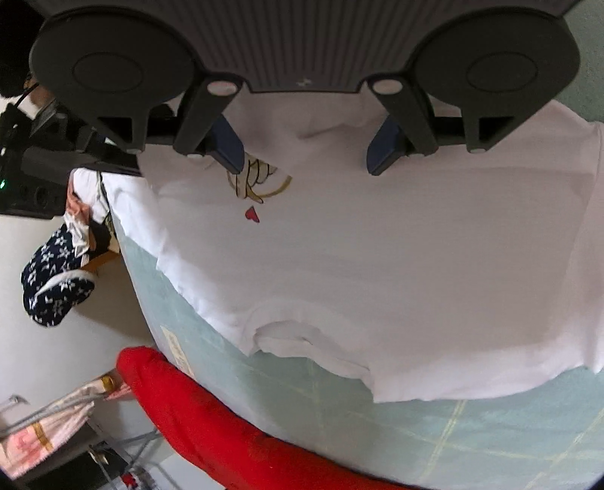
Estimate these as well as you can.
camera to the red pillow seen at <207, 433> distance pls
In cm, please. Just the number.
45.2
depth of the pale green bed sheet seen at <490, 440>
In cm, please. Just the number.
17.6
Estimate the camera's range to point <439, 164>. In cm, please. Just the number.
14.3
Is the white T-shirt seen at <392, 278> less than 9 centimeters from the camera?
No
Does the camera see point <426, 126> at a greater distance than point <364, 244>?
No
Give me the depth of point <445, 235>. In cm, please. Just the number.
15.3
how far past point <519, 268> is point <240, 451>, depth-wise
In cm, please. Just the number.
27.0
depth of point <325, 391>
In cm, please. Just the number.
28.2
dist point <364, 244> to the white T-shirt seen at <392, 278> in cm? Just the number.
3.0
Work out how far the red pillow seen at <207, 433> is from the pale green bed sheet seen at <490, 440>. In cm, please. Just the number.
51.5
